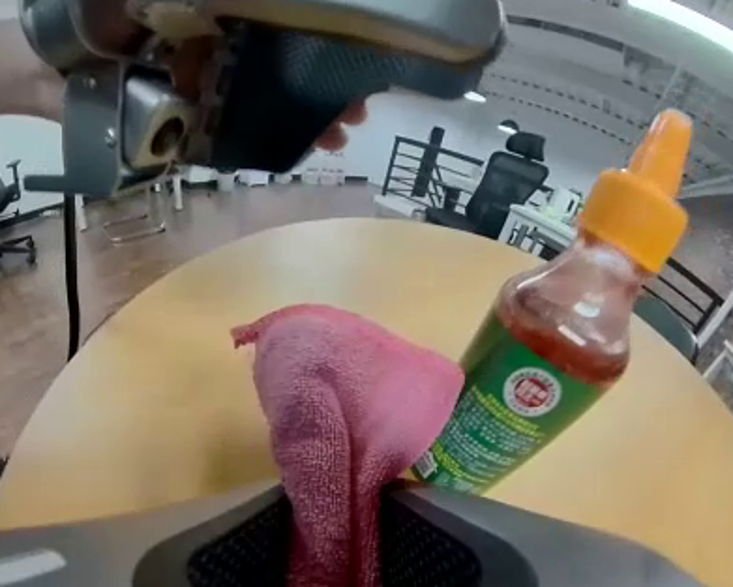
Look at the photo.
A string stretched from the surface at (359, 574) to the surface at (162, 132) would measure 17.8 centimeters.
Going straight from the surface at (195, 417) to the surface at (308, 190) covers 439.7 centimeters.
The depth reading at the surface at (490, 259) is 51.1 centimeters.
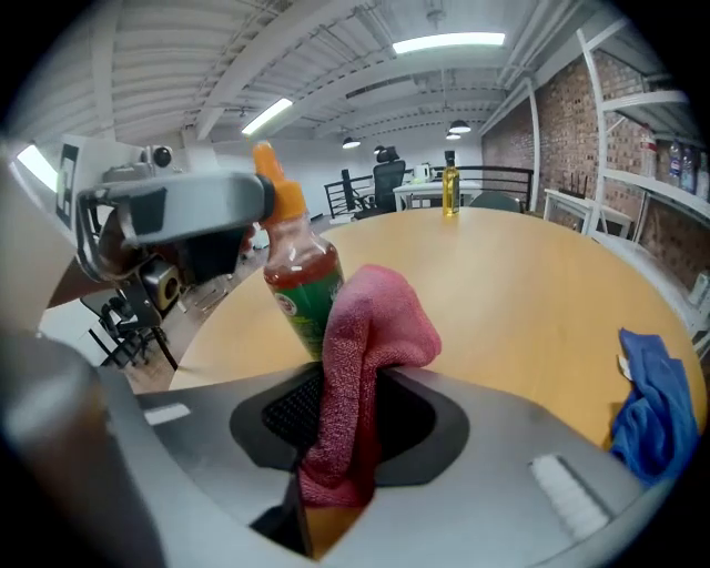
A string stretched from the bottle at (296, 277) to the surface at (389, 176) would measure 230.9 centimeters.
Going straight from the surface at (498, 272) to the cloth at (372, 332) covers 25.8 centimeters.
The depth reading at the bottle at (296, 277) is 9.6 centimeters.
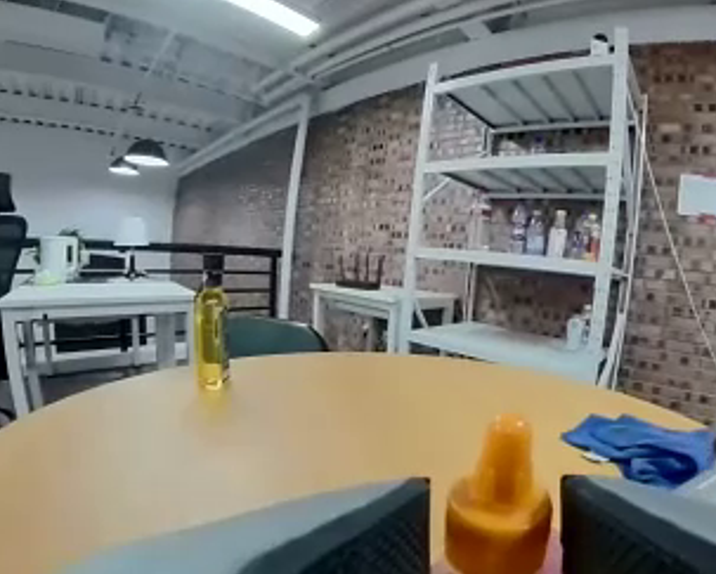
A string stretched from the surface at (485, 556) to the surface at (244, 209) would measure 503.4 centimeters.
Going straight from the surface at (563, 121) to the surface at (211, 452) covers 215.5 centimeters.
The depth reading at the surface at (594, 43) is 106.6 centimeters.
